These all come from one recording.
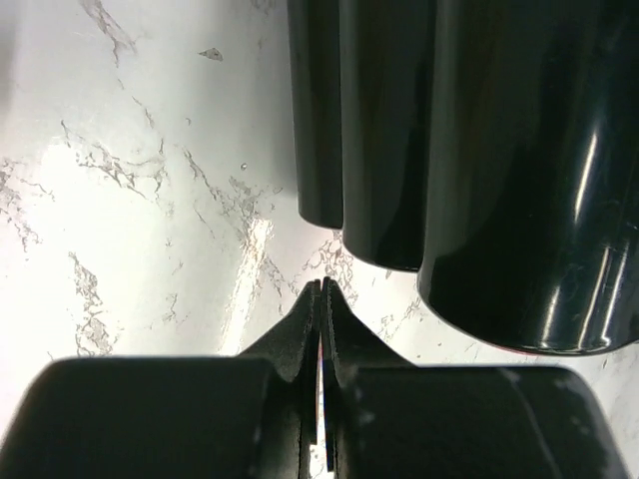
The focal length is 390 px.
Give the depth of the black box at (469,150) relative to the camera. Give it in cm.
9.7

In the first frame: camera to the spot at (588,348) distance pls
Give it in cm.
9.8

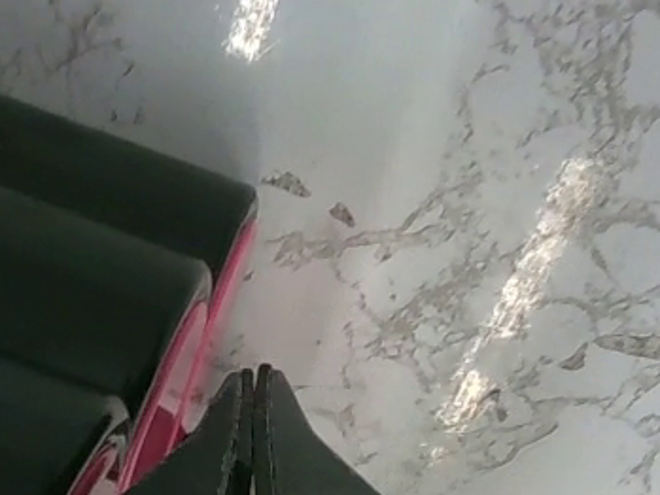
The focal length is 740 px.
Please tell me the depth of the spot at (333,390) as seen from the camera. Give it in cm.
26.8

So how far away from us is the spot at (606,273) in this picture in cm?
24.2

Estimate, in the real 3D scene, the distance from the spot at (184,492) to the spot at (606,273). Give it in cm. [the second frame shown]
18.9

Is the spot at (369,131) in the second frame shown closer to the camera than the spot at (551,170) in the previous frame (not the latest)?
No

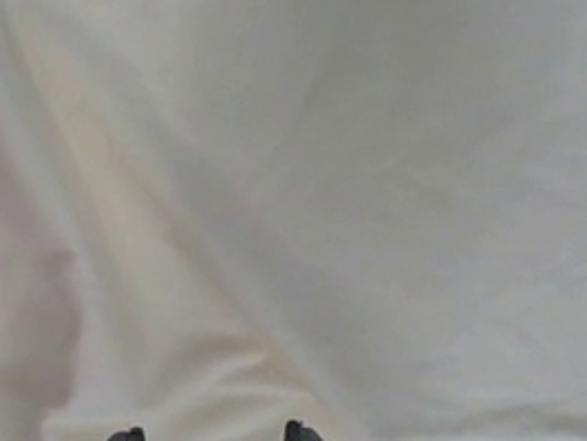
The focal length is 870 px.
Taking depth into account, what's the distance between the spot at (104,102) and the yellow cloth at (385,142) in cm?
10.0

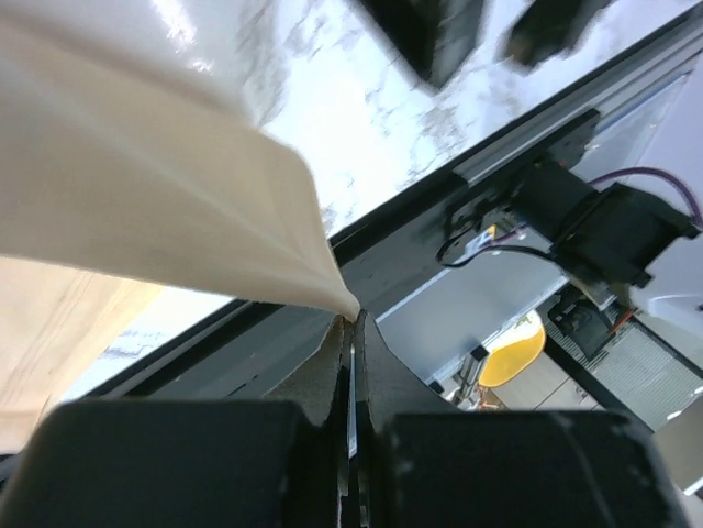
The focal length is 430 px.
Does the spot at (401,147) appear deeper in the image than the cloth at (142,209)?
Yes

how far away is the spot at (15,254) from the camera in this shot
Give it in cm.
16.7

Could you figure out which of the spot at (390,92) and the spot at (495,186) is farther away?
spot at (495,186)

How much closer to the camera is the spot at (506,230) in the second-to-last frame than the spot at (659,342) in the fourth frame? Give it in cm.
315.6

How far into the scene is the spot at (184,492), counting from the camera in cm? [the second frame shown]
8.5

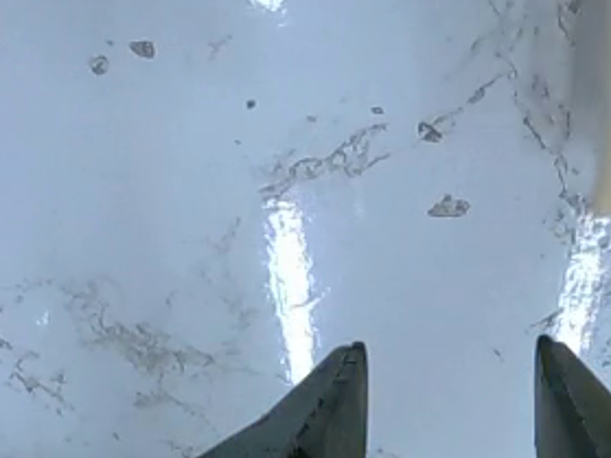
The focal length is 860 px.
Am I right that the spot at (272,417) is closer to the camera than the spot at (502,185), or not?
Yes

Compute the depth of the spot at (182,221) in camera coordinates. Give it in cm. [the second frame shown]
19.8

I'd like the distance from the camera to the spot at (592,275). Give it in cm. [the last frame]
24.0

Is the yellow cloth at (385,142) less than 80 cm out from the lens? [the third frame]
Yes

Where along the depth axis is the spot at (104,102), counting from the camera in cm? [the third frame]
29.9

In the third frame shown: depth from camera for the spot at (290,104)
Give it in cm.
31.2

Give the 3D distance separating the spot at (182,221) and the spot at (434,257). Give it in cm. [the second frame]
8.8

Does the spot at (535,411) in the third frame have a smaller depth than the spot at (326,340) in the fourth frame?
No

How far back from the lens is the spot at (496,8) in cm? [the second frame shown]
21.9

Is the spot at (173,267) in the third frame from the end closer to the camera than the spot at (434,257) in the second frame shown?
No

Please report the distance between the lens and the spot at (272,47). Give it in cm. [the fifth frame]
20.7

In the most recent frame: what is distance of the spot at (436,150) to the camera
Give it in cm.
21.9

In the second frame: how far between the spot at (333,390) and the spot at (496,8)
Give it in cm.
13.7

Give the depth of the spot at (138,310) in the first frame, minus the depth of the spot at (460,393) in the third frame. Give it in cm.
-11.5

